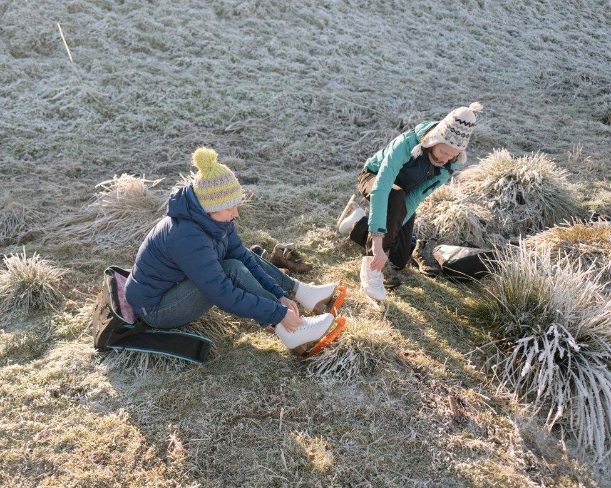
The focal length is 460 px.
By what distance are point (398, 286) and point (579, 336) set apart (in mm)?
1332

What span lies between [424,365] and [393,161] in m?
1.43

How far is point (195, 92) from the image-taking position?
716 centimetres

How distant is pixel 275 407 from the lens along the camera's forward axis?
2.58 metres

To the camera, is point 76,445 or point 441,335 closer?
point 76,445

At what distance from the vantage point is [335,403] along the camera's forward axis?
2.60 m

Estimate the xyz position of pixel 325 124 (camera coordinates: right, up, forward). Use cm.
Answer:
(31, 179, 687)

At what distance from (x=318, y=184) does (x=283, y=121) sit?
6.14ft

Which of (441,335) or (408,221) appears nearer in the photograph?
(441,335)

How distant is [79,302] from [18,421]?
110 centimetres

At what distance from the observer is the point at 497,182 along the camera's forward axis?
16.0ft

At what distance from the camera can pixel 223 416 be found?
2.52m

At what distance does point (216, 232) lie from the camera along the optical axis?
262 cm

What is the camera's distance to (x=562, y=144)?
6.74 meters

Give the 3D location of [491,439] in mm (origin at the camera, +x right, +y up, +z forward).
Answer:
(999, -1053, 2463)

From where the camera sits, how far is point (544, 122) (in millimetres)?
7430

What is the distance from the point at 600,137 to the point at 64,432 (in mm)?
7803

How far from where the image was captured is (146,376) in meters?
2.78

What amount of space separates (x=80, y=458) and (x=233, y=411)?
78 cm

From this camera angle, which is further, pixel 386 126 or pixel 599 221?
pixel 386 126

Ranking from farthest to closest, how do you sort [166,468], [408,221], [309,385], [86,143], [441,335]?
[86,143], [408,221], [441,335], [309,385], [166,468]

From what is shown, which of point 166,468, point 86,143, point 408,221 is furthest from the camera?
point 86,143

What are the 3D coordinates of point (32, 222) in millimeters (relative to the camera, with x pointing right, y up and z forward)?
(-2685, 213, 4508)
